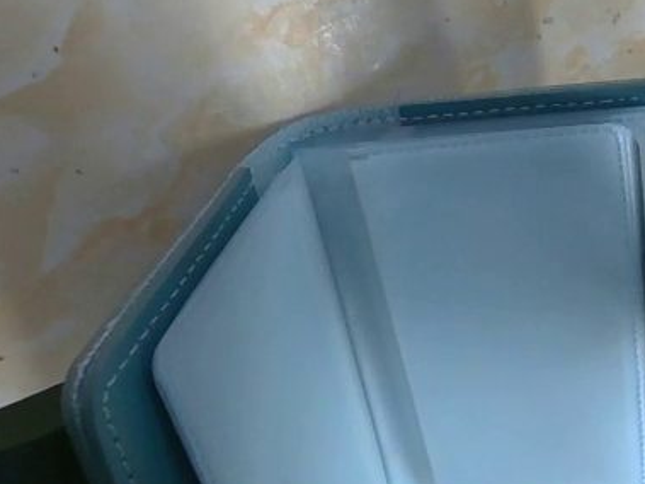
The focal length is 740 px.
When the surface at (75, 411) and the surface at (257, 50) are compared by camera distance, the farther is the surface at (257, 50).
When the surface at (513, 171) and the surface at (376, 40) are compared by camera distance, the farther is the surface at (376, 40).
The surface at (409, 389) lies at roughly 14.9 centimetres from the camera.
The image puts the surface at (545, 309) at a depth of 13.7 centimetres.
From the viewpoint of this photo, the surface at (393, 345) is 14.4 centimetres away.
